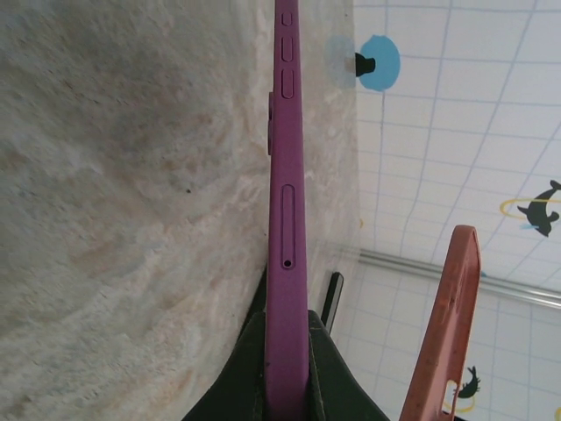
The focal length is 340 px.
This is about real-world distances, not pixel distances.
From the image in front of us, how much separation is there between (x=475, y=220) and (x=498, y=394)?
0.43 m

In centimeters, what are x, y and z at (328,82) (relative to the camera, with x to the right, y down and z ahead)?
(5.2, -13.8, 36.4)

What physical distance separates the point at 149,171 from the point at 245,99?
8.9 centimetres

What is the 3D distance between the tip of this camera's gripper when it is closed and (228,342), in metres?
0.17

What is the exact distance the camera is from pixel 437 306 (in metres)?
0.19

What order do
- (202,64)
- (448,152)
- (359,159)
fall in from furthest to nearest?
1. (359,159)
2. (448,152)
3. (202,64)

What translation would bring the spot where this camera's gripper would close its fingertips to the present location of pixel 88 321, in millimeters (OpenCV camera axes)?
(-73, 8, 33)

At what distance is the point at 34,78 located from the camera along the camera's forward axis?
0.10m

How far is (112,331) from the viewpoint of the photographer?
0.14 m

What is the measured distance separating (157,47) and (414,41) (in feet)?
1.30

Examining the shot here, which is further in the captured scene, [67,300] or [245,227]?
[245,227]

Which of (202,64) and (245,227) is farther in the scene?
(245,227)

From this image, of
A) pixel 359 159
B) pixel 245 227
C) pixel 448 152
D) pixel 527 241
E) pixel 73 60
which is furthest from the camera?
pixel 527 241

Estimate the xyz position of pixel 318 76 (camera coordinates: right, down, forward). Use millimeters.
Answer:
(38, -130, 329)

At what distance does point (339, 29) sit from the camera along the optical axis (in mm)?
365

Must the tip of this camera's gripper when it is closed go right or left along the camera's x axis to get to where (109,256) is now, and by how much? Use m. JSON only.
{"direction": "left", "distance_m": 0.067}

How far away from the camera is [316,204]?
1.351ft

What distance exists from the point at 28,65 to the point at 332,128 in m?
0.35

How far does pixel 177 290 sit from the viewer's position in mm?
179

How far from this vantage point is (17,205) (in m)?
0.10

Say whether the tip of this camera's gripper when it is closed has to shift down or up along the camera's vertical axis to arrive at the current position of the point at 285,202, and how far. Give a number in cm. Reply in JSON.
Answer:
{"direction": "up", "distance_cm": 3.5}

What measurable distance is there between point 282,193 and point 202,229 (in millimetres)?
117

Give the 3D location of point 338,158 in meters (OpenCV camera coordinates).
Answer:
(0.082, -0.075, 0.479)

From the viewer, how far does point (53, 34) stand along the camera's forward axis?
0.10m

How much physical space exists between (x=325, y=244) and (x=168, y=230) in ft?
1.19

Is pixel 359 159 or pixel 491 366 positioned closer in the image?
pixel 359 159

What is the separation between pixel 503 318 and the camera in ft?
2.84
